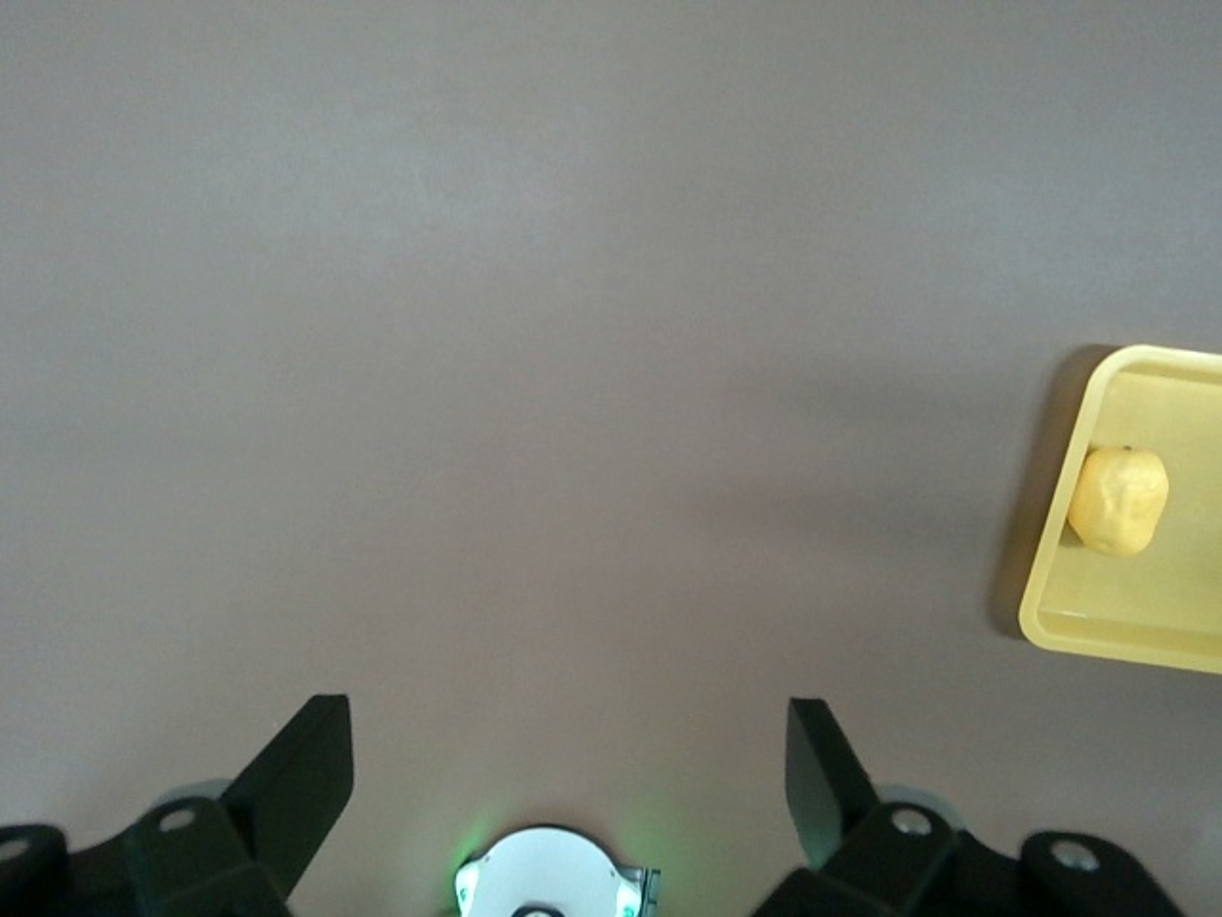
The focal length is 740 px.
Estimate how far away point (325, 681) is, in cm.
66.8
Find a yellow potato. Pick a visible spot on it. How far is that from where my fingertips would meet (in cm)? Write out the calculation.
Where the fingertips would meet: pixel (570, 746), depth: about 16.4 cm
Yellow potato: pixel (1117, 505), depth: about 55.0 cm
Ahead = object depth - fingertip depth = 55.0 - 16.4 = 38.6 cm
Right of the fingertips: about 38.6 cm
Down from the fingertips: about -3.3 cm
Total distance = sqrt(ahead^2 + right^2 + down^2) = sqrt(38.6^2 + 38.6^2 + (-3.3)^2) = 54.7 cm
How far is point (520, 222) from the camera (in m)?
0.561
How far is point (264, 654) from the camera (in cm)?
66.6
